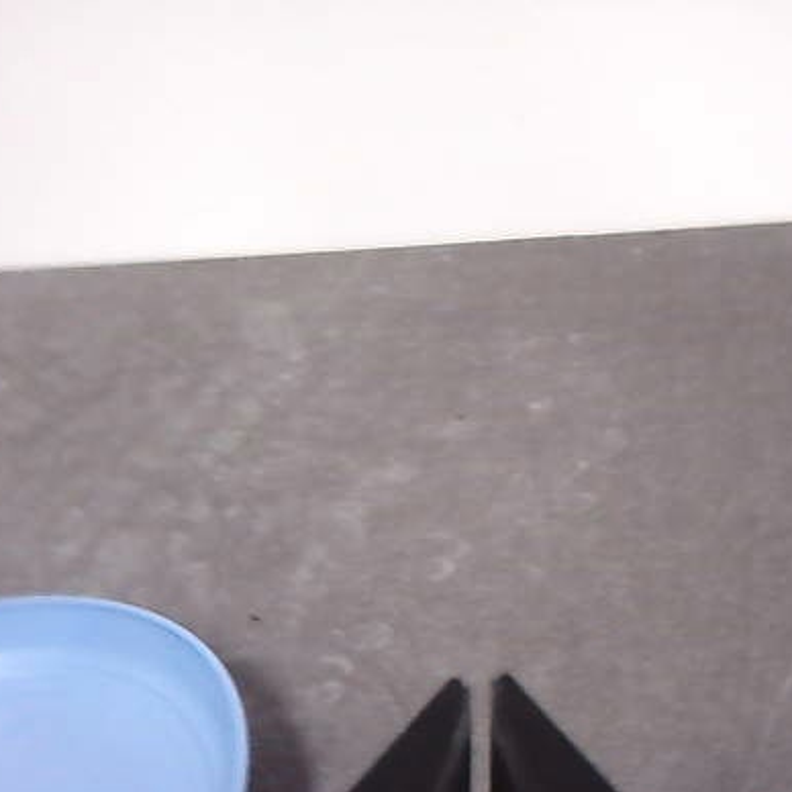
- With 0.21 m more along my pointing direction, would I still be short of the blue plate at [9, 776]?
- No
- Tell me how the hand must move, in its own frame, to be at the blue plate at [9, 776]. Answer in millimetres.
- The TCP reaches the blue plate at [9, 776] after a tool-frame translation of 142 mm left, 112 mm down and 126 mm forward.
